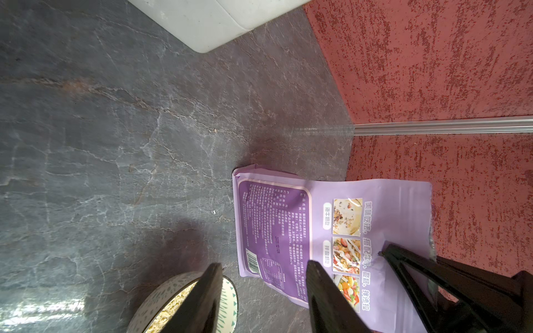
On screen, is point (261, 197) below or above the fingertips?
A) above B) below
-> A) above
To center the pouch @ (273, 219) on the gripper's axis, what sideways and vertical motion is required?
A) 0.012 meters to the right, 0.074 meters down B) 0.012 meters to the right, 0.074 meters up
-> A) 0.012 meters to the right, 0.074 meters down
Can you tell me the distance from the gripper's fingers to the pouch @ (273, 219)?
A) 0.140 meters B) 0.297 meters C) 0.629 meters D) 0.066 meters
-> A) 0.140 meters
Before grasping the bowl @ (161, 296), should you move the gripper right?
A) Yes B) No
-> B) No
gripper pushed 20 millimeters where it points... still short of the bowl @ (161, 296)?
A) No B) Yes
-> B) Yes
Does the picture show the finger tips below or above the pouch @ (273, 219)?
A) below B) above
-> A) below
